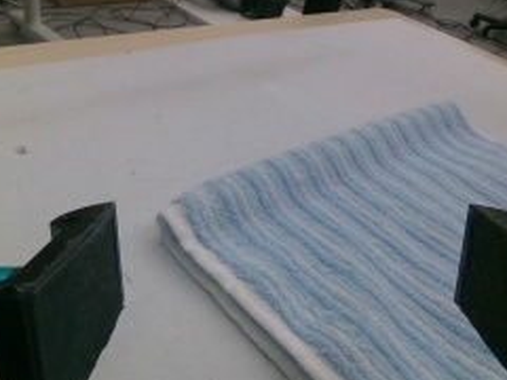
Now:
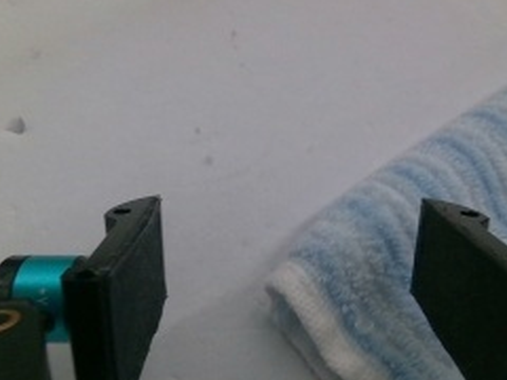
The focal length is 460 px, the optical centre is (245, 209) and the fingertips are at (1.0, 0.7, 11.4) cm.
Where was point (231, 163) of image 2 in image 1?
[147, 175]
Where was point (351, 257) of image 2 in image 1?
[202, 203]
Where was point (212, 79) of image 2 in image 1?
[141, 135]
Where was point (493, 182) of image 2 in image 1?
[289, 182]
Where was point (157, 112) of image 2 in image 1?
[106, 149]
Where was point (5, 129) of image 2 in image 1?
[13, 152]
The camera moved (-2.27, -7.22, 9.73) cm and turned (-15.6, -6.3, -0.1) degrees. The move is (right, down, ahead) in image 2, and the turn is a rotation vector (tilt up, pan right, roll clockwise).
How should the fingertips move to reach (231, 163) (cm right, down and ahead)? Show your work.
Match in image 1: (147, 175)
Lens distortion: small
Without the rotation = (147, 175) rotated by (15.6, 6.3, 0.1) degrees = (195, 45)
Shift in y = 45 - 163 = -118 px
Pixels from centre = 45 - 209 = -164 px
Depth = (focal length * move down - pixels from centre * move ahead) / shift = (460 * (-7.22) - (-164) * 9.73) / (-118) = (-3321.2 - (-1595.72)) / (-118) = -1725.48 / (-118) = 14.6 cm
Right of the camera = (x - centre x) * depth / focal length = (231 - 245) * 14.6 / 460 = -0.4 cm
Down from the camera = (y - centre y) * depth / focal length = (163 - 209) * 14.6 / 460 = -1.5 cm
From the fingertips = (right, down, depth) - fingertips = (-0.4, -1.5, 14.6) - (1.0, 0.7, 11.4) = (-1.4, -2.2, 3.2) cm
If I closed now, would that point be between the fingertips? no
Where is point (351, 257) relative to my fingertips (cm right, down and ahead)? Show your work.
Match in image 1: (202, 203)
Lens distortion: small
Without the rotation = (202, 203) rotated by (15.6, 6.3, 0.1) degrees = (252, 74)
Shift in y = 74 - 257 = -183 px
Pixels from centre = 74 - 209 = -135 px
Depth = (focal length * move down - pixels from centre * move ahead) / shift = (460 * (-7.22) - (-135) * 9.73) / (-183) = (-3321.2 - (-1313.55)) / (-183) = -2007.65 / (-183) = 11.0 cm
Right of the camera = (x - centre x) * depth / focal length = (351 - 245) * 11.0 / 460 = 2.5 cm
Down from the camera = (y - centre y) * depth / focal length = (257 - 209) * 11.0 / 460 = 1.1 cm
From the fingertips = (right, down, depth) - fingertips = (2.5, 1.1, 11.0) - (1.0, 0.7, 11.4) = (1.5, 0.4, -0.4) cm
If I closed now, would that point be between the fingertips? yes
